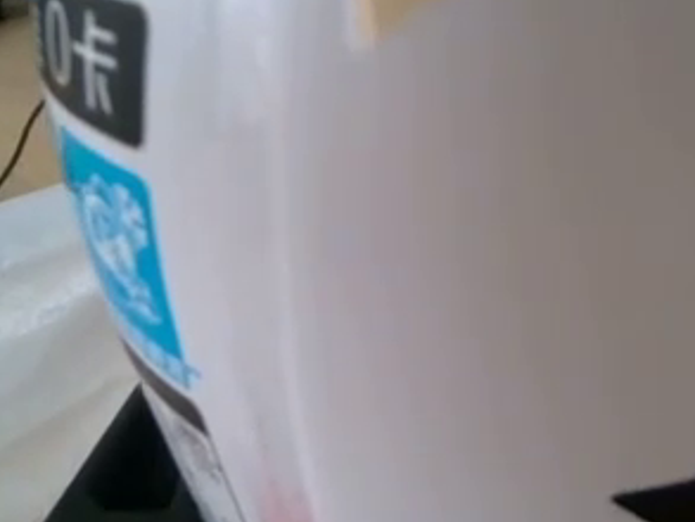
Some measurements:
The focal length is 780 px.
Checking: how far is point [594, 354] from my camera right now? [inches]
~2.0 inches
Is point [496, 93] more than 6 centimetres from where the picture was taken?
nope
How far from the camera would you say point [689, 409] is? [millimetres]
~53 millimetres
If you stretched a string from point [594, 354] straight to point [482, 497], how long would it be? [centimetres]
~1.4 centimetres
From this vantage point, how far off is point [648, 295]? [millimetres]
~48 millimetres
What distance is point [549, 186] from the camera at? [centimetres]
~4.5 centimetres
